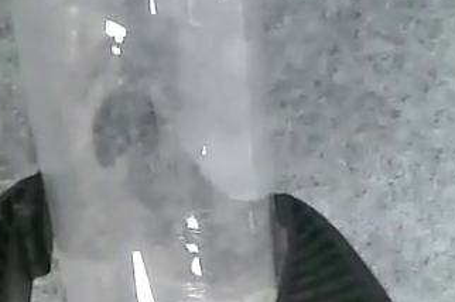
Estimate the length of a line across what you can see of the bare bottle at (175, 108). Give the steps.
Physical size ≈ 4.9 cm
Edges: (29, 124), (268, 98)
Size in pixels = √((268 - 29)² + (124 - 98)²) = 240 px
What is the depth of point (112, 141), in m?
0.12
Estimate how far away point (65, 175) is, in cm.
12.3
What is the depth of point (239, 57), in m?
0.12
